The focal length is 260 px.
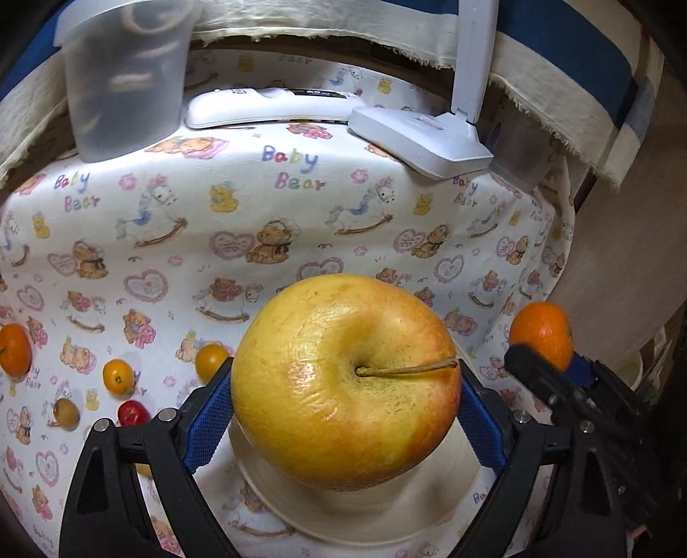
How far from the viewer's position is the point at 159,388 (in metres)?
0.150

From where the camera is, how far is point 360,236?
0.179 meters

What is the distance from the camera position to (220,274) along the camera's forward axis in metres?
0.163

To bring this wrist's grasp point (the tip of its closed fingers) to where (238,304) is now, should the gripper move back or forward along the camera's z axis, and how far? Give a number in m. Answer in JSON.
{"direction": "forward", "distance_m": 0.057}

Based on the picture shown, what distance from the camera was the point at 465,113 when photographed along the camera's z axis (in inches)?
6.91

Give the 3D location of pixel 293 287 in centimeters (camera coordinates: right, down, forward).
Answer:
(-1.7, 0.0, 9.3)

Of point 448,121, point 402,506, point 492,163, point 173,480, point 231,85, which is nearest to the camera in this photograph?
point 173,480

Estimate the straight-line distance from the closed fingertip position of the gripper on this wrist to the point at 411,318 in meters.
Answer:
0.055

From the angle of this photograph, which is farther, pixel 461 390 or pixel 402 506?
pixel 402 506

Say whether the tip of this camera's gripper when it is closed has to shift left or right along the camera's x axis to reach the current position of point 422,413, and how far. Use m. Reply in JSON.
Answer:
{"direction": "right", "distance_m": 0.026}

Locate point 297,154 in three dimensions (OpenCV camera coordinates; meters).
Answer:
(-0.023, -0.069, 0.124)

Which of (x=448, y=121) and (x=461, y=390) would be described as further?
(x=448, y=121)

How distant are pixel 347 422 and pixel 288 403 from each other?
17mm

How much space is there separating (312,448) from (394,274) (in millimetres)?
177

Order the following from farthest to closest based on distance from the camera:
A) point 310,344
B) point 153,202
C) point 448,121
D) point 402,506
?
point 448,121 → point 402,506 → point 153,202 → point 310,344

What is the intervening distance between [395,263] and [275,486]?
187 mm

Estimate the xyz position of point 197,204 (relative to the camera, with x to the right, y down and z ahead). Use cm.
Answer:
(-7.6, -4.3, 12.0)

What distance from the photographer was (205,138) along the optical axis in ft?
0.369

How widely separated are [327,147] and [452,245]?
0.144 m

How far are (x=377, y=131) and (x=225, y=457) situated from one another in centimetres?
23.3

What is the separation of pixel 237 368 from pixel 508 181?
27.5cm

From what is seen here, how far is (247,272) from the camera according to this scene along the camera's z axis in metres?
0.170

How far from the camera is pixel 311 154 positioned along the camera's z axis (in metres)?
0.127

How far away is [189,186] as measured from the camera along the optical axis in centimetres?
11.1

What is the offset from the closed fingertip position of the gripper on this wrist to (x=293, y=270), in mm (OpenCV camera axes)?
(-34, -46, 53)

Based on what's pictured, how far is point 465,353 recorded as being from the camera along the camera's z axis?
275 millimetres
